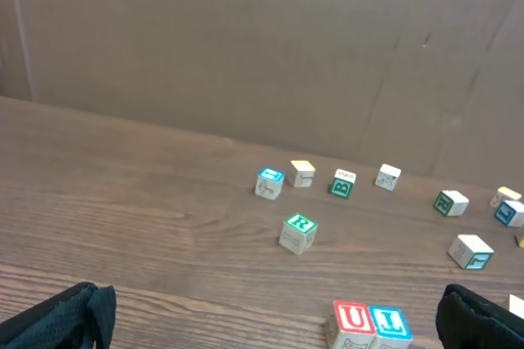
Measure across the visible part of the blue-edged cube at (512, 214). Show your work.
Physical span ≈ 4.1 cm
Edge pixels: (505, 224), (521, 203)
Span in pixels = √((521 - 505)² + (224 - 203)²) = 26 px
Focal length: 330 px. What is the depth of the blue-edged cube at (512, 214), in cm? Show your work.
Distance = focal length × physical span / span in pixels = 330 × 4.1 / 26 = 52.0 cm
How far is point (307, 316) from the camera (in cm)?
30.1
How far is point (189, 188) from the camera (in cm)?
44.7
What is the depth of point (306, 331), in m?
0.288
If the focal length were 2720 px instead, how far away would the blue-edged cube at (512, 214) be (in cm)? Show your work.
Distance = focal length × physical span / span in pixels = 2720 × 4.1 / 26 = 428.9 cm
